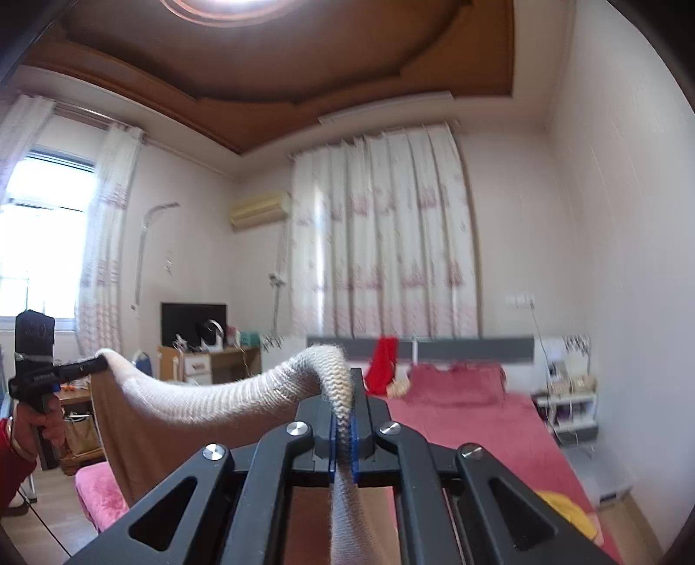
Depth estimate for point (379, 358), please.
Approx. 1.89 m.
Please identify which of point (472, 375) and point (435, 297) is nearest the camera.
Point (472, 375).
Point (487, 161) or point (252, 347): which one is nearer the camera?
Point (487, 161).
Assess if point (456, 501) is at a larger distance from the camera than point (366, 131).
No.
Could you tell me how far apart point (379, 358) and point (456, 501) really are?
Approx. 1.88 m.
